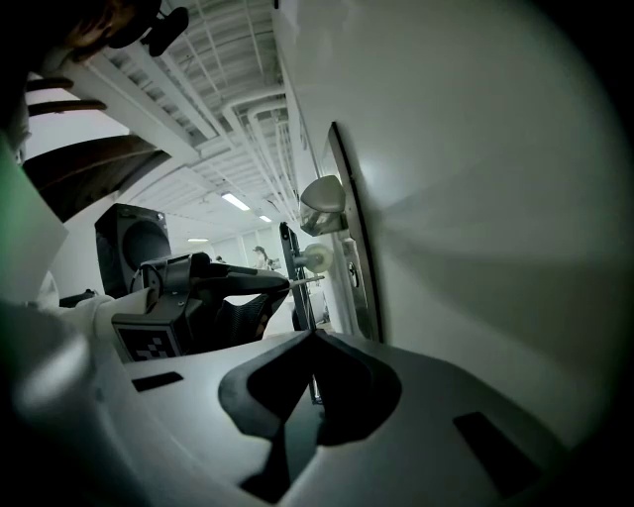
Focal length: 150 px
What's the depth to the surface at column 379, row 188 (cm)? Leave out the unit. 11.9
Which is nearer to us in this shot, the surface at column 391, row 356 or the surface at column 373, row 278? surface at column 391, row 356
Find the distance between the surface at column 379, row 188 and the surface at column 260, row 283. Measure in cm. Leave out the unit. 15.9
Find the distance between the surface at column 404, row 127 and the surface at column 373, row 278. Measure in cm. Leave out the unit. 15.4
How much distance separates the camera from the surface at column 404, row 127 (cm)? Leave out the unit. 6.8
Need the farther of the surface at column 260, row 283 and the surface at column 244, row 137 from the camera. surface at column 244, row 137
